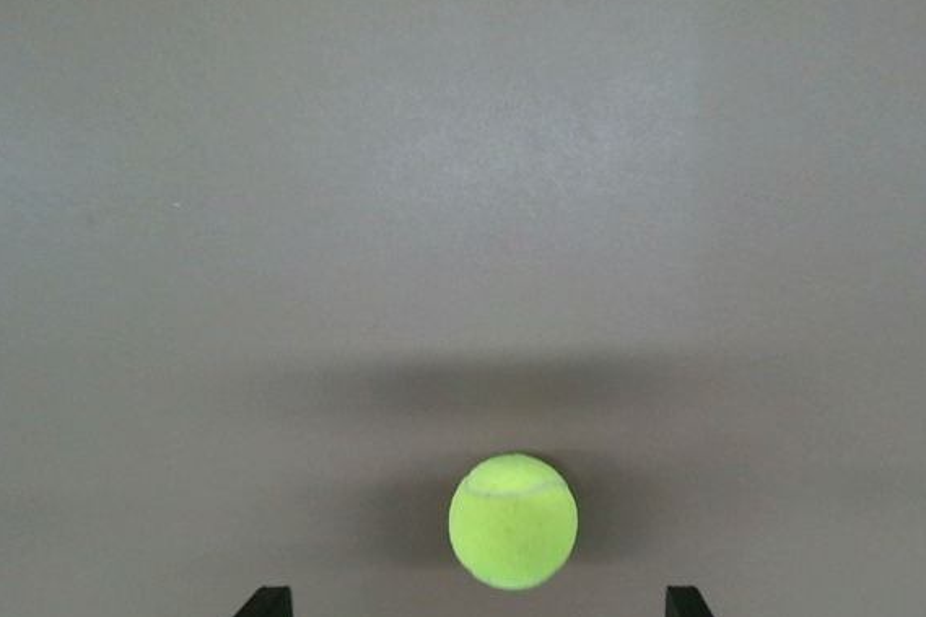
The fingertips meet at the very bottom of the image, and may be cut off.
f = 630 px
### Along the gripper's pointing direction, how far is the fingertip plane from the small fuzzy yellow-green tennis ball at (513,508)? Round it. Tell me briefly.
I'd say 8 cm.

